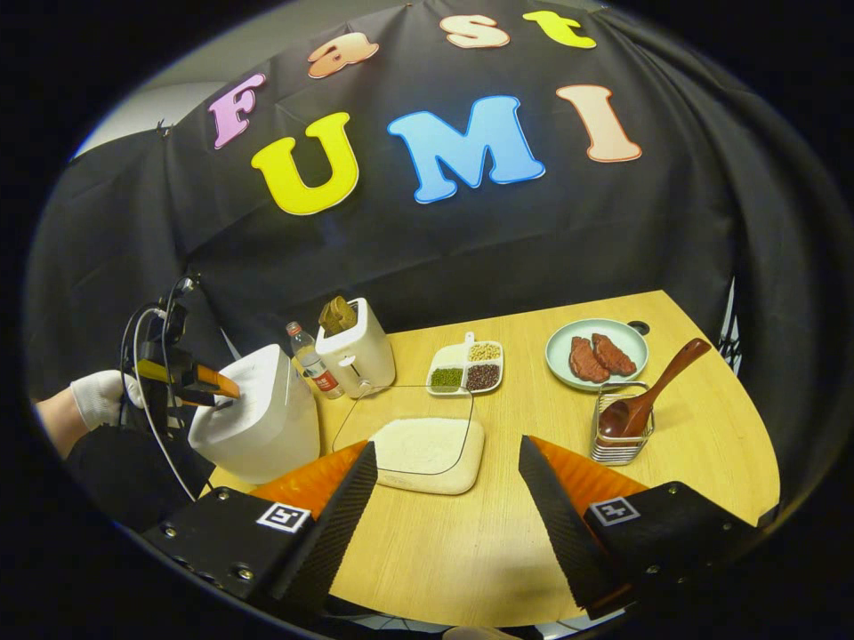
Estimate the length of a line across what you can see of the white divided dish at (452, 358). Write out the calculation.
Real span ~ 15.5 cm
Edges: (431, 363), (503, 363)
Span in the image = 503 - 431 = 72 px
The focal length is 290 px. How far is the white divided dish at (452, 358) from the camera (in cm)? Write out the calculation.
Depth = focal length * real span / span in the image = 290 * 15.5 / 72 = 62.4 cm
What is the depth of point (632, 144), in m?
0.487
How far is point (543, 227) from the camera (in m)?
0.669
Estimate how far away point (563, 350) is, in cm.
54.2
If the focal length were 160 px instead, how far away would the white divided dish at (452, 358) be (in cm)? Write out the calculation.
Depth = focal length * real span / span in the image = 160 * 15.5 / 72 = 34.4 cm
